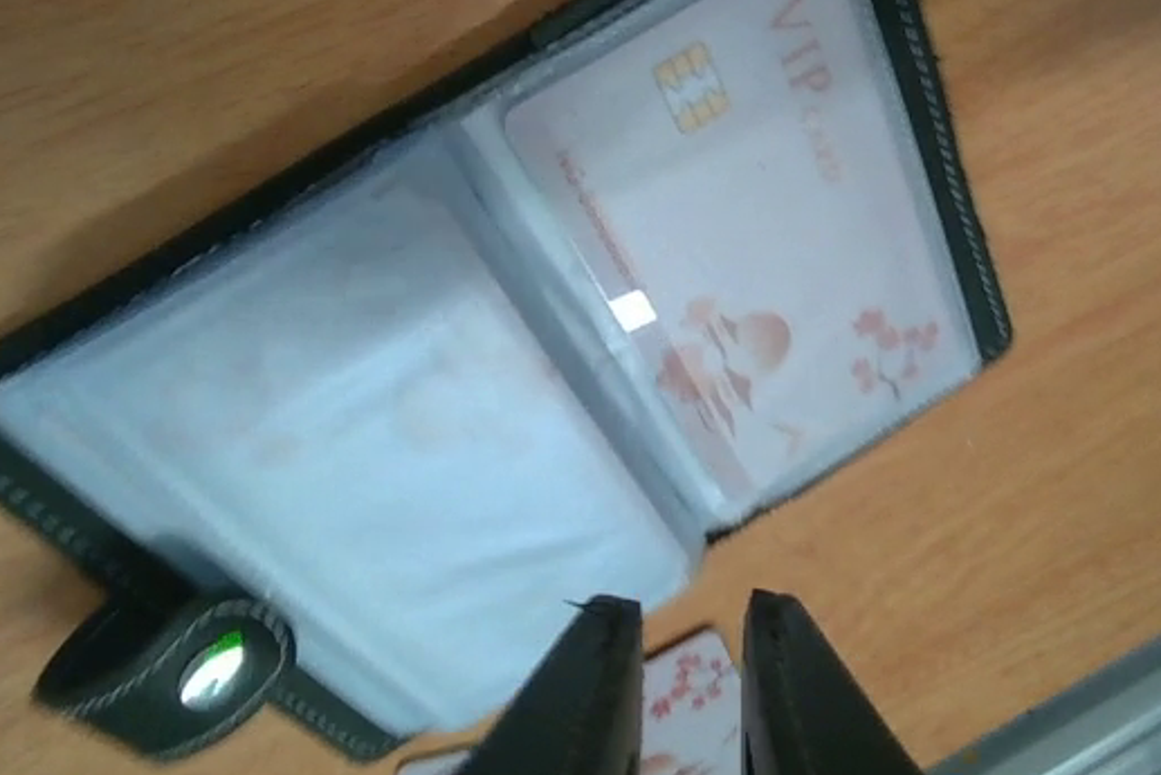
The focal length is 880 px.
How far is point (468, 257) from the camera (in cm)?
12.2
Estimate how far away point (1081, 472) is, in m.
0.217
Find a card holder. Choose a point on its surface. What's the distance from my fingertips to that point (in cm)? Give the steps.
Where the fingertips would meet: pixel (692, 642), depth ≈ 9.5 cm
Card holder: pixel (456, 387), depth ≈ 12.8 cm
Ahead = object depth - fingertip depth = 12.8 - 9.5 = 3.3 cm
Right of the fingertips ≈ -3.4 cm
Down from the fingertips ≈ -2.5 cm
Straight-line distance = sqrt(ahead^2 + right^2 + down^2) = sqrt(3.3^2 + (-3.4)^2 + (-2.5)^2) = 5.4 cm
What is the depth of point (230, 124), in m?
0.117
